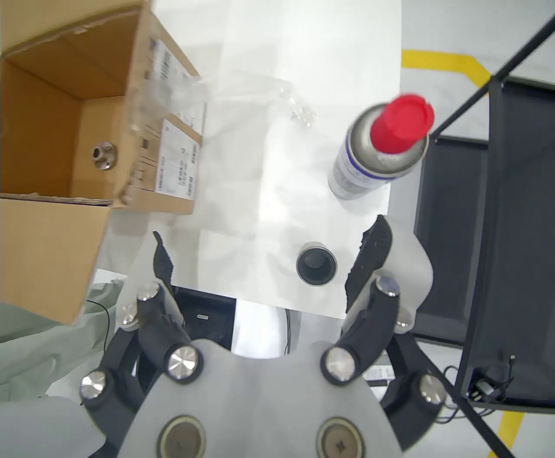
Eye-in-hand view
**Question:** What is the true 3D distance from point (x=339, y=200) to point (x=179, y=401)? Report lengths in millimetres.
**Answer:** 315

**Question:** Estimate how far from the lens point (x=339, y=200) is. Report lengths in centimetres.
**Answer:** 32.4

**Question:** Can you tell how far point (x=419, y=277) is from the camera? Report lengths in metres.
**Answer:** 0.080

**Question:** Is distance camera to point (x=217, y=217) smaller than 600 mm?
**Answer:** yes

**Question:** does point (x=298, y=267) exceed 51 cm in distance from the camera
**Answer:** no

